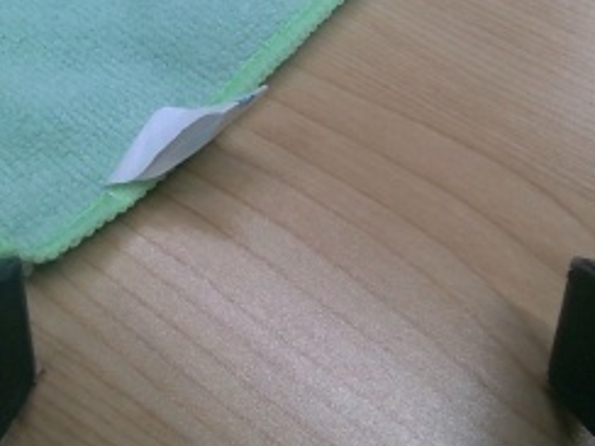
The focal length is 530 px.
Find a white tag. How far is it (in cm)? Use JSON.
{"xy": [176, 140], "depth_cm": 11.3}
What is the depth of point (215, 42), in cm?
13.4
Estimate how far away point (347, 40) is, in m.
0.14
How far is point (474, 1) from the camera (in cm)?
14.1
